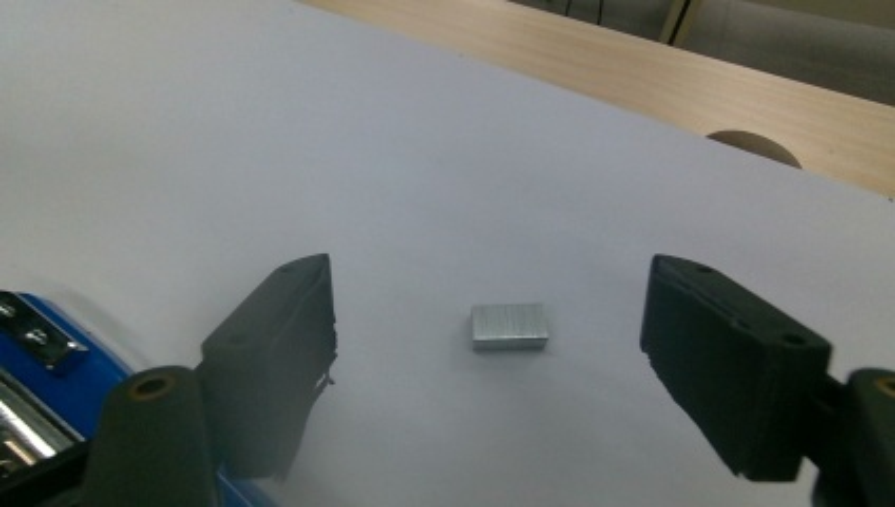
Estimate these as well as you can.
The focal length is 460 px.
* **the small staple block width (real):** 0.6 inches
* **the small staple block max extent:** 1.0 inches
